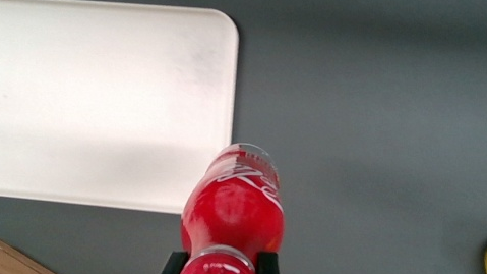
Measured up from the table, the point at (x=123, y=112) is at zero centimetres.
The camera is fifty-one centimetres above the table.
